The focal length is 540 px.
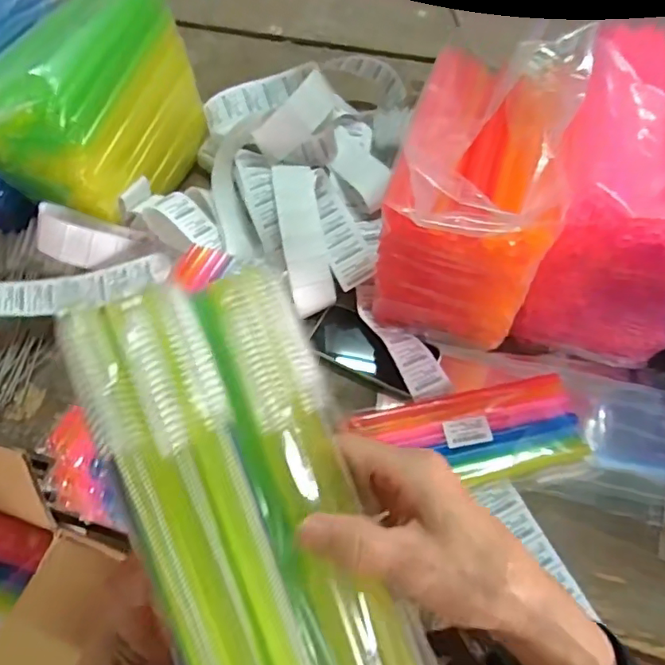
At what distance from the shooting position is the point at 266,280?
0.852ft

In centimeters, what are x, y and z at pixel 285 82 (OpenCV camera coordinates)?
(-7.0, -37.2, 80.0)

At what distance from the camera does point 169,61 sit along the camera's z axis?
73.4 cm

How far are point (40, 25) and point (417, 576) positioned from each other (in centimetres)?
75.9

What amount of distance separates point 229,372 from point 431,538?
0.383 ft

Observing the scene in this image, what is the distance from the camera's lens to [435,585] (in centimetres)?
22.7

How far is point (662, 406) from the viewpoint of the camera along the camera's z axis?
66.0cm

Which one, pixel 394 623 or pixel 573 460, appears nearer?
pixel 394 623

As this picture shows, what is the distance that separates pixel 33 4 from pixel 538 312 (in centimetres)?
73.9

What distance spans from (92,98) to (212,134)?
19.5cm

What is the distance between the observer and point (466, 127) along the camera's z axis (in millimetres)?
519

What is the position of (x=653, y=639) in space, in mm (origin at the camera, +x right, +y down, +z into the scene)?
(303, 290, 507)

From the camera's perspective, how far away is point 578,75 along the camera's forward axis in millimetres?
511

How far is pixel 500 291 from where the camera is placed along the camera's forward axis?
1.814ft

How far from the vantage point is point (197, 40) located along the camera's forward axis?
3.337 ft

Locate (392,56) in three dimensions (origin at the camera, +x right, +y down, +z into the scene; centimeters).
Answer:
(10.9, -50.1, 97.7)

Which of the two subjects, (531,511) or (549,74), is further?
(531,511)

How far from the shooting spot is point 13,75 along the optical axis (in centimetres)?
61.6

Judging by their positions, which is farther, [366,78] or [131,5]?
[366,78]

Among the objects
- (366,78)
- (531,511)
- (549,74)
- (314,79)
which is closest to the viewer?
(549,74)

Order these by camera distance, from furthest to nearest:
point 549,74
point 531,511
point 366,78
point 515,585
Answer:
1. point 366,78
2. point 531,511
3. point 549,74
4. point 515,585

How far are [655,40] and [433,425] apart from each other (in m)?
0.465

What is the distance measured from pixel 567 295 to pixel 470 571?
40.9 centimetres
